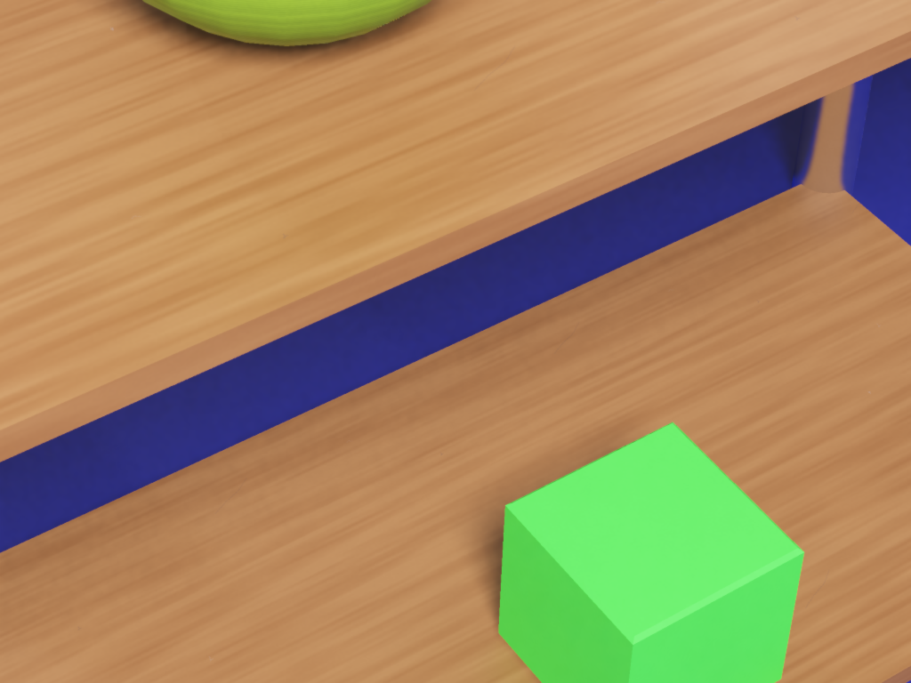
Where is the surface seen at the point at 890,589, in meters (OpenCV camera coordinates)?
(0.108, 0.062, 0.623)

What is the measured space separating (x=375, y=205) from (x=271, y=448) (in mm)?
254

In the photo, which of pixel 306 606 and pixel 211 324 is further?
pixel 306 606

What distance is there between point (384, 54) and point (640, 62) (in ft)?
0.146

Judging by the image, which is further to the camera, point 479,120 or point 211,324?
point 479,120

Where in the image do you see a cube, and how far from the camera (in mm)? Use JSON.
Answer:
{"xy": [647, 573], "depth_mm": 561}

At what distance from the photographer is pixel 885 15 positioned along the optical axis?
0.445 meters

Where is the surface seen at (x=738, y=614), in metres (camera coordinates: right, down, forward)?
(0.064, 0.062, 0.568)

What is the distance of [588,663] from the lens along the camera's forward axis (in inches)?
22.51

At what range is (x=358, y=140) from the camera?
0.417 m

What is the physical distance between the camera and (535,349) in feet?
2.235

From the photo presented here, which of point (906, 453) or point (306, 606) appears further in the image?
point (906, 453)

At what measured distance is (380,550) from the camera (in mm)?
628

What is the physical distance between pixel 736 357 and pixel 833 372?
0.086 feet

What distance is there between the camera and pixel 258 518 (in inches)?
25.01

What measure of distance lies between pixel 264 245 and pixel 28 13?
0.244 feet

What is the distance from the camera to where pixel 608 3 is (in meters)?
0.446

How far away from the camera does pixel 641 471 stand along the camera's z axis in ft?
1.914
